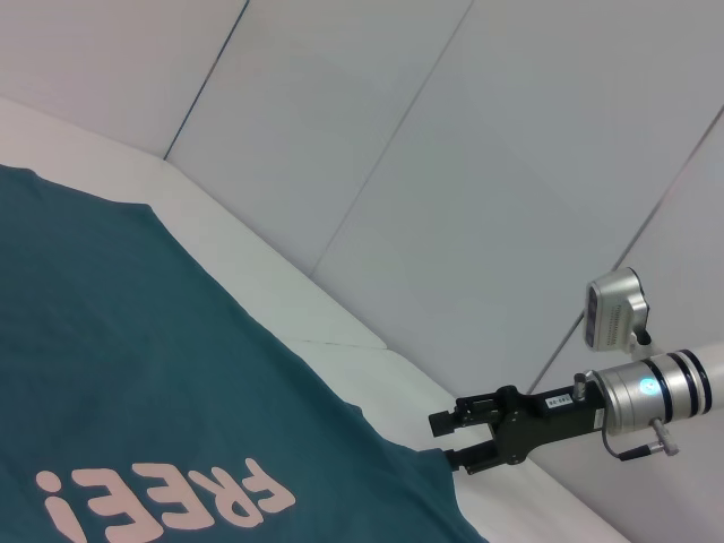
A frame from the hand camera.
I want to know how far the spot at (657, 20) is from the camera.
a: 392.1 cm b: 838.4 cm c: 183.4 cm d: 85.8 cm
d
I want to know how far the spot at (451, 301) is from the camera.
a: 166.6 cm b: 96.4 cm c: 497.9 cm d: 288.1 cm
b
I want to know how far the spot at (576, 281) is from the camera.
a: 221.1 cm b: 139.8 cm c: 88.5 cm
c
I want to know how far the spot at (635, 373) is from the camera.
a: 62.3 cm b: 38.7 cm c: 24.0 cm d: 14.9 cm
a
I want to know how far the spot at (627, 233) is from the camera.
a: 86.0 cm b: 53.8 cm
a
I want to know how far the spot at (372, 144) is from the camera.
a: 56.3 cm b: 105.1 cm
b
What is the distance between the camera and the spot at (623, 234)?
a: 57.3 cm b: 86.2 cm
b
